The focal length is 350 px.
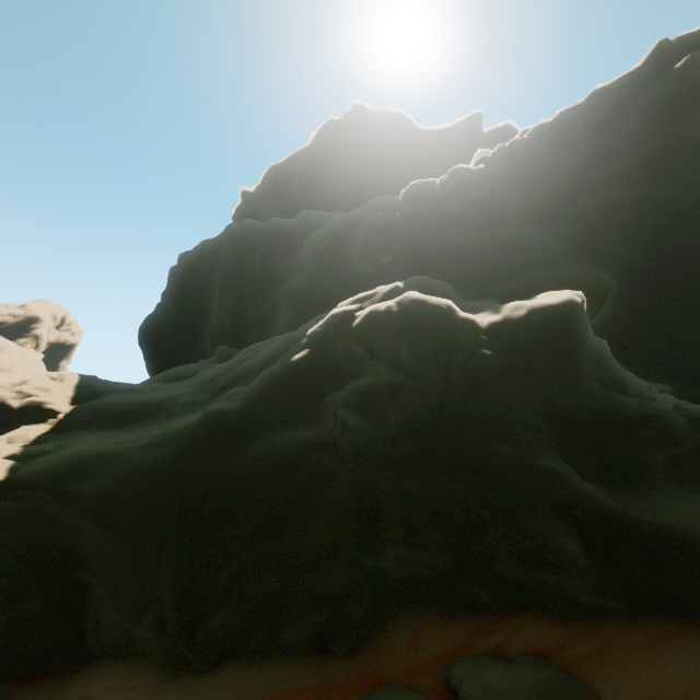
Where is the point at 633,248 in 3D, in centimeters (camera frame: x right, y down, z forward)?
(1168, -416, 1441)

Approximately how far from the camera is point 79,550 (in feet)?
34.4

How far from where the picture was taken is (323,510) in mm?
9258

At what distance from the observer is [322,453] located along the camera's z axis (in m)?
9.26

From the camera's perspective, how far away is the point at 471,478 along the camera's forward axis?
812cm

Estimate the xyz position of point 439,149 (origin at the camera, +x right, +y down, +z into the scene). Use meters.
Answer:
(11.91, -26.81, 46.75)

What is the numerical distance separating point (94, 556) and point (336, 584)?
7.24 m

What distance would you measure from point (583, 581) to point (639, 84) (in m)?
20.7

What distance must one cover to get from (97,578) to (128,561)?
349 cm

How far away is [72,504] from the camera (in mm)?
8883

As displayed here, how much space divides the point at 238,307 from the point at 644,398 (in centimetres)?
2477

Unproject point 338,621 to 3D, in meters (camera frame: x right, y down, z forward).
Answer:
(-0.28, 6.56, 8.45)

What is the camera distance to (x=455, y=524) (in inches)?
367

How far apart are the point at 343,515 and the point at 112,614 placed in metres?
7.35

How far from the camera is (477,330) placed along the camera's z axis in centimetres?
884

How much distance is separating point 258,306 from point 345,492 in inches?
824

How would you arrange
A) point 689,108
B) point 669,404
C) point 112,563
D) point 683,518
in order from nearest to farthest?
1. point 683,518
2. point 669,404
3. point 112,563
4. point 689,108

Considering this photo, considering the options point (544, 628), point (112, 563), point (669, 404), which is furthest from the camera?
point (112, 563)

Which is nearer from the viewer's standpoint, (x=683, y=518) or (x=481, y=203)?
(x=683, y=518)

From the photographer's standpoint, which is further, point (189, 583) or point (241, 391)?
point (241, 391)

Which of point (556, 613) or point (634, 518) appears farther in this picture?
point (556, 613)

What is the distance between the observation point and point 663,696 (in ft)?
21.6

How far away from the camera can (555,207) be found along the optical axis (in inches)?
714
